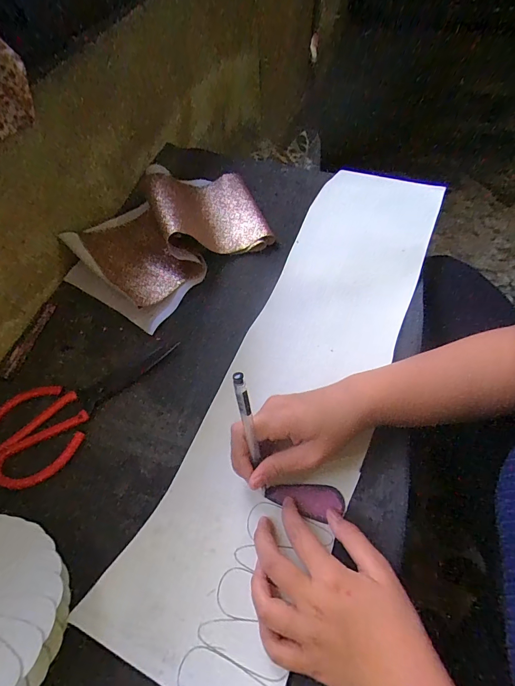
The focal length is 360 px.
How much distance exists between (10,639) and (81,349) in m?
0.264

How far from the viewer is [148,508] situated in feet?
1.068

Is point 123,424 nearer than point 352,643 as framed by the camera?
No

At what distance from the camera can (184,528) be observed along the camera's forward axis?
311 mm

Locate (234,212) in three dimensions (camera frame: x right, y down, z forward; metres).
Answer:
(-0.032, -0.184, 0.508)

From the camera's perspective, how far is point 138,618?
0.275 m

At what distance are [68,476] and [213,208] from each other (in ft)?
1.256

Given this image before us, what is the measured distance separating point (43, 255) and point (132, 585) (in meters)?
0.370

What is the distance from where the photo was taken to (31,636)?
0.790 feet

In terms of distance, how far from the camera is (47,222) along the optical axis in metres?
0.430

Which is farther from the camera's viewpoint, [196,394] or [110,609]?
[196,394]

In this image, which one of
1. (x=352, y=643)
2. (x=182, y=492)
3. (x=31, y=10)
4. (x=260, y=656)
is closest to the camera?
(x=352, y=643)

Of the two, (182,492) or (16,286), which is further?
(16,286)

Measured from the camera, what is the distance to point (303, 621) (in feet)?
0.827

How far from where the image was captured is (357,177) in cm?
56.9

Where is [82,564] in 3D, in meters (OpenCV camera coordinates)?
(-0.146, 0.185, 0.301)

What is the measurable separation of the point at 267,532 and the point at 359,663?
0.325 feet

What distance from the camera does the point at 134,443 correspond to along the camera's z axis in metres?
0.357

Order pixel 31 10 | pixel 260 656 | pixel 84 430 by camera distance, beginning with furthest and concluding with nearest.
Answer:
pixel 31 10
pixel 84 430
pixel 260 656

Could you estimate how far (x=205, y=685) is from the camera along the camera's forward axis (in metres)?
0.258

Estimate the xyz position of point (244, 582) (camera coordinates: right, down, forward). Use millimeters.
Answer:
(-10, 193, 291)

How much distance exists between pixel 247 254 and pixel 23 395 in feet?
1.003

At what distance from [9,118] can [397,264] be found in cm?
45.3
